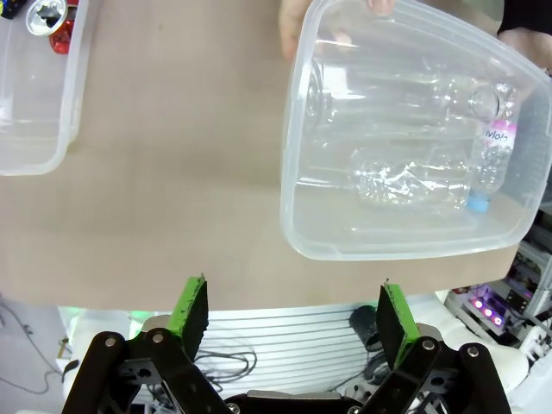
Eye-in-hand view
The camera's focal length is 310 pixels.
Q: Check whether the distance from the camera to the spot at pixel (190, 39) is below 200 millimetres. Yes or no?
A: No
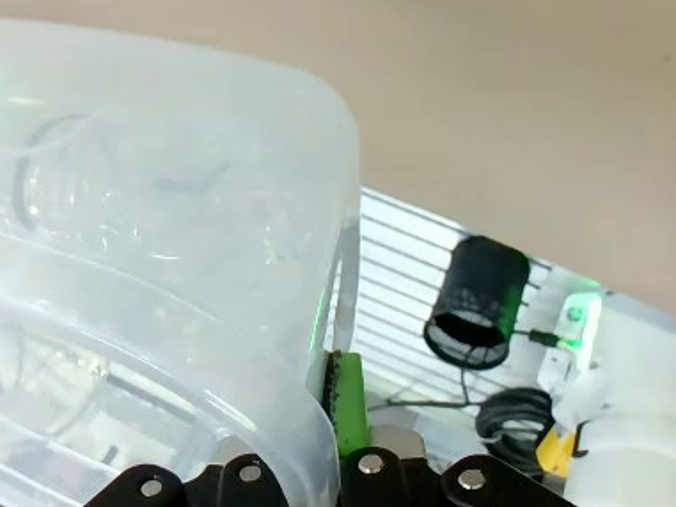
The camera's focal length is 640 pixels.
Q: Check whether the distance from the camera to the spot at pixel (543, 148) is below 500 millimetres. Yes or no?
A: Yes
